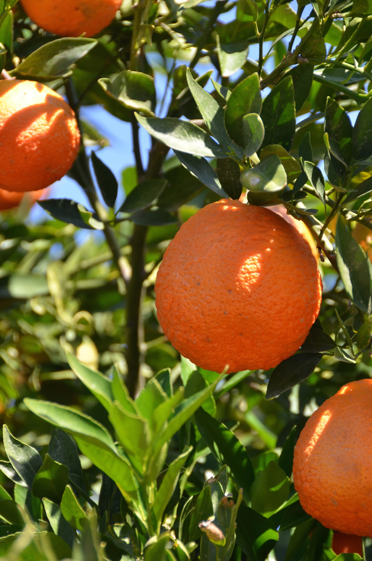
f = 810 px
The depth at the green leaf at pixel 226,449 is 40cm.
From the lens, the orange fruit at pixel 238,287 is about 35cm away.
The range from the camera to the surface at 295,254 is 37cm.
The vector from the green leaf at pixel 226,449 to the orange fruit at pixel 238,287 has a length of 9cm.
The depth of the surface at 31,136 is 40cm.
